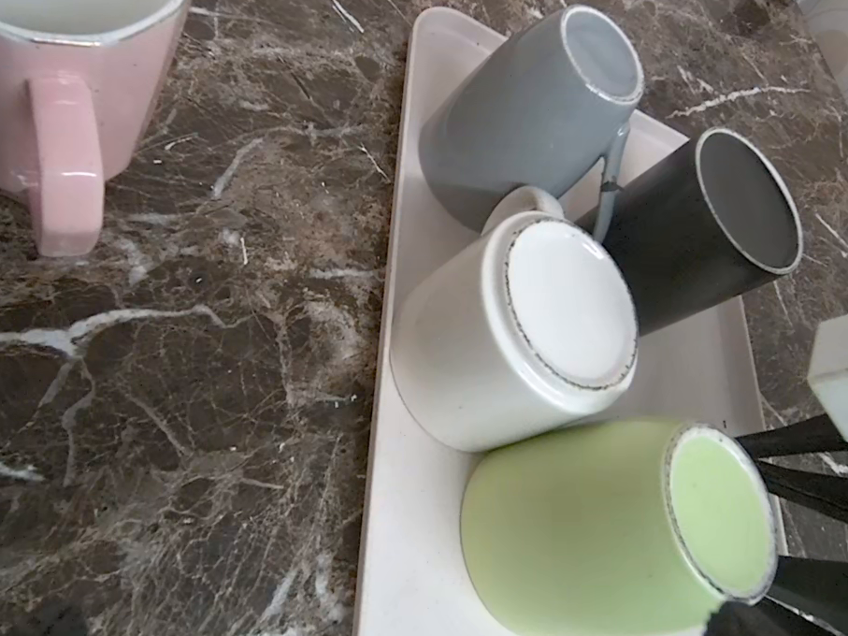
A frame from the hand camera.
Query: If one arm comes in from the left edge of the photo and another from the right, which arm is farther from the green mug near 617,526, left or right?
(A) left
(B) right
Result: A
Query: To find the green mug near 617,526 in a copy of this photo flipped top-to-bottom, should you look on the left or right?
(A) right
(B) left
Result: A
Query: If objects were handed over in order from the top of the image to the bottom, which of the white mug near 517,327 or the green mug near 617,526 would be handed over last?
(A) the green mug
(B) the white mug
Result: A
